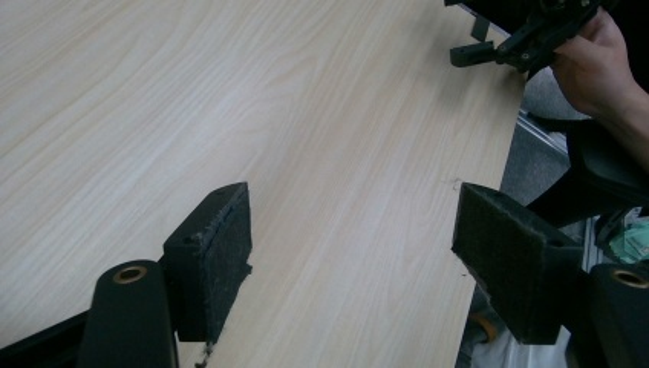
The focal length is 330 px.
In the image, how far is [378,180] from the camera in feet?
1.03

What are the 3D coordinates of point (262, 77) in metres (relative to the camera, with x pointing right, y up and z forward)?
(-0.059, 0.101, 0.316)

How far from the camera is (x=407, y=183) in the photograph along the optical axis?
321mm

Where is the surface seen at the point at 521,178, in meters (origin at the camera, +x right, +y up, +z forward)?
(0.752, 0.022, 1.265)

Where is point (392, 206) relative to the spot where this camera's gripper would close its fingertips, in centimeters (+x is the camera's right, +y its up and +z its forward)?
(5.3, -1.3, 19.4)

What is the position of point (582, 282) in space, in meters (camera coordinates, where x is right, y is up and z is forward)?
(0.052, -0.020, 0.067)

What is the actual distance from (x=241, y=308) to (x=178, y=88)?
7.51 inches

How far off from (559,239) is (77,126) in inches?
11.93

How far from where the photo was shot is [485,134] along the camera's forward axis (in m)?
0.38

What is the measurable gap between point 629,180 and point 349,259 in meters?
0.37

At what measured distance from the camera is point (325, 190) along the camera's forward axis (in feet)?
0.96

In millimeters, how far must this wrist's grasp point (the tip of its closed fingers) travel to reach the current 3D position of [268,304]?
164

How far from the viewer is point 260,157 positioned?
0.939ft

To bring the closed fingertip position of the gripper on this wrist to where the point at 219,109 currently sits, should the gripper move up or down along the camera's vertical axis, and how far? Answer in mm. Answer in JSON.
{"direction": "up", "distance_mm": 73}

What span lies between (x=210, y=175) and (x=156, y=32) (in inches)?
5.77

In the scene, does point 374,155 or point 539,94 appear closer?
point 374,155

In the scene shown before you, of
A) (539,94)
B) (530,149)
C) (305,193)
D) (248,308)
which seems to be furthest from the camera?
(539,94)

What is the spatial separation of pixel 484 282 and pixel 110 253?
0.24m

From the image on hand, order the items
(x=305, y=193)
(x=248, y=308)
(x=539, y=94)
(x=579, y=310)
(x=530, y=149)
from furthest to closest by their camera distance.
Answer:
(x=539, y=94) → (x=530, y=149) → (x=305, y=193) → (x=248, y=308) → (x=579, y=310)

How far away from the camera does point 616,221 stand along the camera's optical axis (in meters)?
1.16

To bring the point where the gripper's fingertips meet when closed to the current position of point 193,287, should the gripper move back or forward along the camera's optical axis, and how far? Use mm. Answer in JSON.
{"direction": "back", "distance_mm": 44}

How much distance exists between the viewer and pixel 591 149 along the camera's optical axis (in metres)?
0.40

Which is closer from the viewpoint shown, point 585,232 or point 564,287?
point 564,287

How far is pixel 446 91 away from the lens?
383mm

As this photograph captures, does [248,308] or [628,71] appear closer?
[248,308]

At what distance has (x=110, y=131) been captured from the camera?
0.841 feet

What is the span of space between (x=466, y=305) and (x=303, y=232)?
16.0 centimetres
